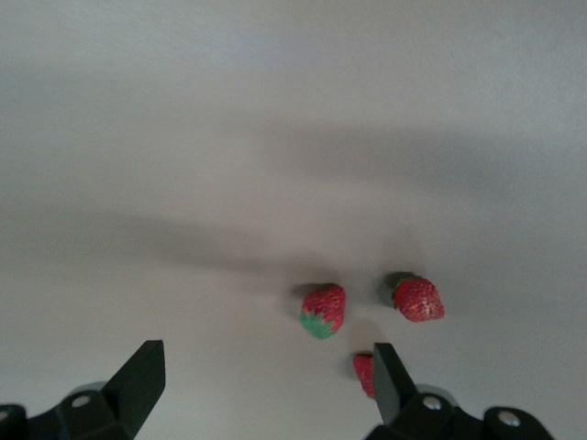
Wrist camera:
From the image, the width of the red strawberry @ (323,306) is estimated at 1.1 in.
